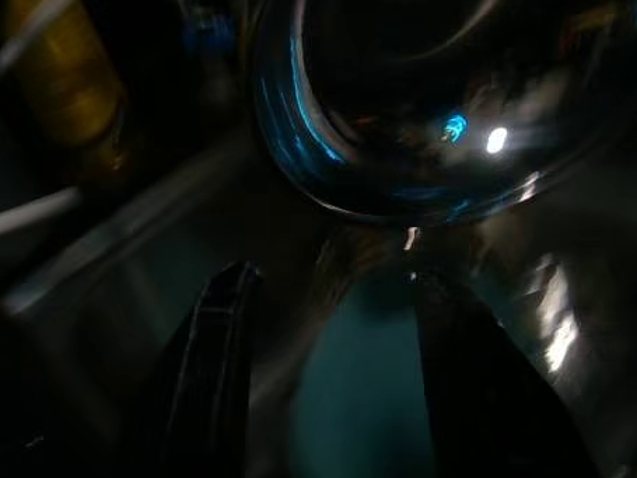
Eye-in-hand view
Find the depth of the spot at column 63, row 325.
14.4 inches.
closest to cam between the spot at column 111, row 341 and the spot at column 175, row 279?
The spot at column 111, row 341.
what is distance of the spot at column 125, row 264 to the camera
16.4 inches.
which one closer to camera, the spot at column 11, row 14 or the spot at column 112, row 187?
The spot at column 11, row 14.
Depth estimate for the spot at column 158, row 299, please.
16.4 inches.
how far is it the spot at column 111, row 341 to the spot at column 112, row 187
5.6 inches.
So how far is the spot at column 158, row 299 from the spot at column 11, row 14?
9.2 inches.
